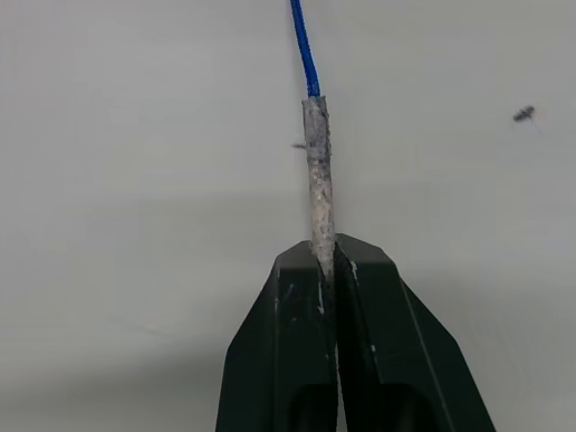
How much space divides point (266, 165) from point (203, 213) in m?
0.019

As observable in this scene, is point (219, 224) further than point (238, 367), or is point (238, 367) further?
point (219, 224)

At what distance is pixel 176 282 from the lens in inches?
3.91

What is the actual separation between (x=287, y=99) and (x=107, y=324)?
0.069m

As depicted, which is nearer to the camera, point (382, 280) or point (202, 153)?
point (382, 280)

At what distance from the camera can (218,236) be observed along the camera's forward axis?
0.102 metres

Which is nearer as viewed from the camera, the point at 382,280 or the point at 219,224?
the point at 382,280

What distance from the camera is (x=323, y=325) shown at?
65 mm

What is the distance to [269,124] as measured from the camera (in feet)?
0.365

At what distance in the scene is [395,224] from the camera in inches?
4.09

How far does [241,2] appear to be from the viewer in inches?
4.83

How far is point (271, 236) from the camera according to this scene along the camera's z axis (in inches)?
4.02

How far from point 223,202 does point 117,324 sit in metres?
0.036

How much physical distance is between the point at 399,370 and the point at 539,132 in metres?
0.092

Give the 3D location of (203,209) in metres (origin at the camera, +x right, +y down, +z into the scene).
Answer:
(-0.020, -0.002, 0.105)

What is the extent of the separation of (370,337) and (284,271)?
0.061 feet

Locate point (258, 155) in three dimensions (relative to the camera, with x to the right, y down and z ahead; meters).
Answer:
(-0.007, -0.015, 0.109)

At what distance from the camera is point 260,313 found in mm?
71

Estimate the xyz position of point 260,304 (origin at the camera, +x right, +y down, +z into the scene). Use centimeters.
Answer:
(-0.5, 1.5, 7.3)

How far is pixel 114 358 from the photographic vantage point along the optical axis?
0.305ft

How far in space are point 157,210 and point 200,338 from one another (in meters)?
0.032
